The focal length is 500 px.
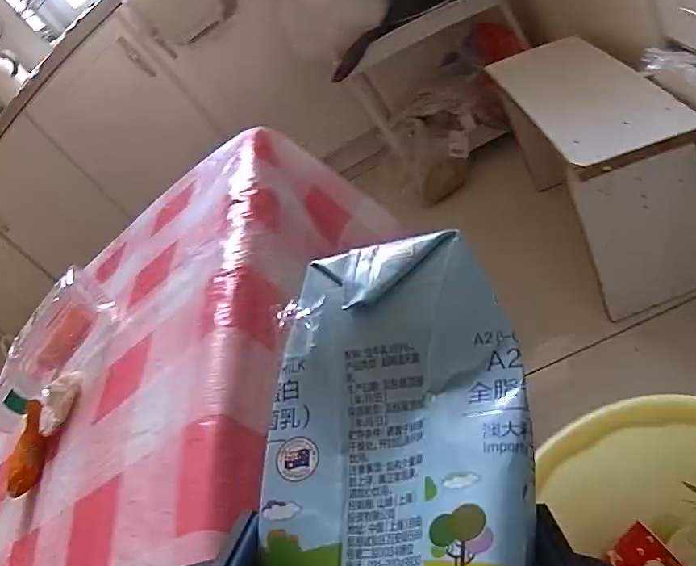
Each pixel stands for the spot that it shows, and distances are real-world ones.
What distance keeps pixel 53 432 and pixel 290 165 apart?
312mm

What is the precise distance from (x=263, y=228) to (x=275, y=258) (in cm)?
2.9

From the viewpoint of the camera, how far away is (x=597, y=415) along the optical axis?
0.277m

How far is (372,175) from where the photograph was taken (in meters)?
1.239

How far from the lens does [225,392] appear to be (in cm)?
22.2

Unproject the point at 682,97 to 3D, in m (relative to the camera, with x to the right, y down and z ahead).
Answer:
(0.361, -0.235, 0.443)

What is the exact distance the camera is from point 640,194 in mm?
484

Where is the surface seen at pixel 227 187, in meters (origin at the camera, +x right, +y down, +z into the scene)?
(-0.103, -0.084, 0.414)

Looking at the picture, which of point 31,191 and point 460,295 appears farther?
point 31,191

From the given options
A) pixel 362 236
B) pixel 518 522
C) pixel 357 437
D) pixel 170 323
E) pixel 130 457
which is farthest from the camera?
pixel 362 236

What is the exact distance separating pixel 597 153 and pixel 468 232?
443 millimetres

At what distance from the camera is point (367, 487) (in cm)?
9.7

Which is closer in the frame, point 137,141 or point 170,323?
point 170,323

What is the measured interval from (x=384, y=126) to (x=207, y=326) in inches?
32.54

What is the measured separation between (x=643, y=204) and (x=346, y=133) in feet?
2.842

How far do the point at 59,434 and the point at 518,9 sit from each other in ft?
3.535

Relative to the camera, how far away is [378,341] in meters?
0.112

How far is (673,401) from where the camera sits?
253mm

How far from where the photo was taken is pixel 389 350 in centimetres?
11.0

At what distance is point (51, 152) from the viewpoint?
117.0cm

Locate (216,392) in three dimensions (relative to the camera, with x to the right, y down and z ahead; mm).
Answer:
(-62, 49, 222)

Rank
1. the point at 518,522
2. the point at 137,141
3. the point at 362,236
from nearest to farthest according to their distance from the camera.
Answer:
the point at 518,522, the point at 362,236, the point at 137,141

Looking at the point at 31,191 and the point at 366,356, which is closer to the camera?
the point at 366,356
